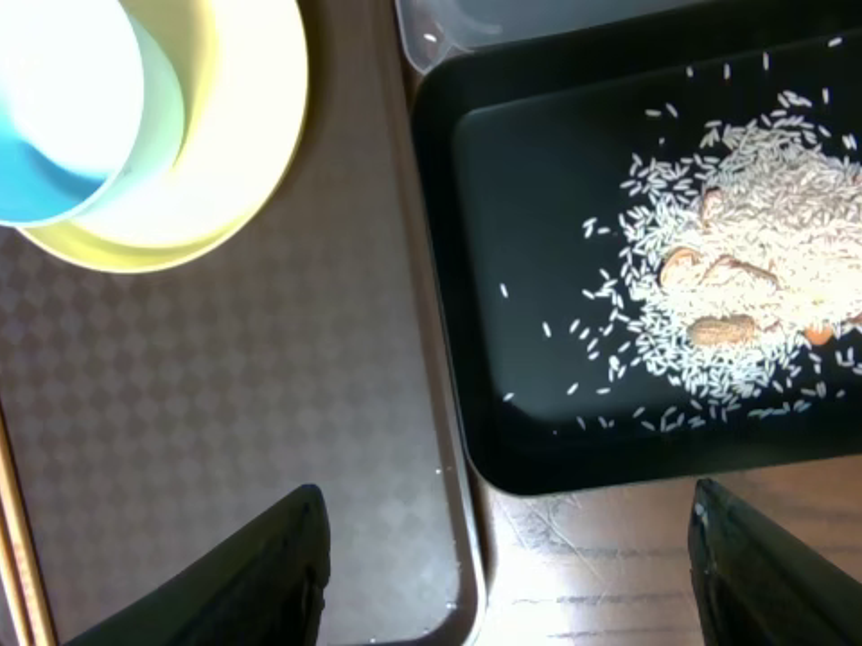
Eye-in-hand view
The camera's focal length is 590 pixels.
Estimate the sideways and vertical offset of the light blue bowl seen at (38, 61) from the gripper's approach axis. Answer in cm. It's 23.0 centimetres left and 6.9 centimetres up.
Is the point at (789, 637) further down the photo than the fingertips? Yes.
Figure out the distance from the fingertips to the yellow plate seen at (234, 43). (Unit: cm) Approximately 28.9 centimetres.
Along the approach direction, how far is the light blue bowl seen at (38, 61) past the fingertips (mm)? 241 millimetres or so.
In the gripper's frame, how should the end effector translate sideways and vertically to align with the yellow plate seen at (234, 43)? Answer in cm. The gripper should go 13.2 centimetres left and 7.7 centimetres up.
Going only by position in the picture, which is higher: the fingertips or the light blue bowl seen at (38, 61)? In the picture, the light blue bowl seen at (38, 61) appears higher than the fingertips.
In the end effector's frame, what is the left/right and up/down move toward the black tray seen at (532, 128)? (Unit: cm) The in-plane displacement from the gripper axis to the black tray seen at (532, 128) amounts to 1.5 centimetres right and 3.9 centimetres up.
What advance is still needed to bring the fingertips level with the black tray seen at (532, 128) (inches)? Around 8.5 inches forward.
